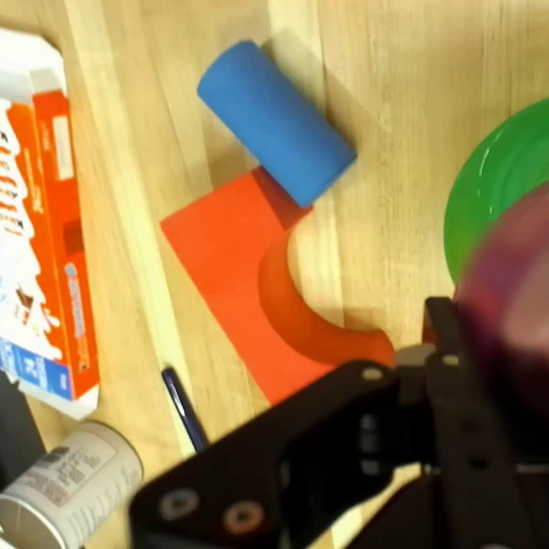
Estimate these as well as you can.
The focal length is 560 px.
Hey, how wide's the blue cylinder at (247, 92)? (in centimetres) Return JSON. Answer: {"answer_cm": 3.7}
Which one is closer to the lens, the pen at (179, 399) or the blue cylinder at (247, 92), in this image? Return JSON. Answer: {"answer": "blue cylinder"}
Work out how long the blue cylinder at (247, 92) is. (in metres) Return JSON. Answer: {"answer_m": 0.079}
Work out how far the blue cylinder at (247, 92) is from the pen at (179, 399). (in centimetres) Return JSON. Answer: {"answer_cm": 26.6}
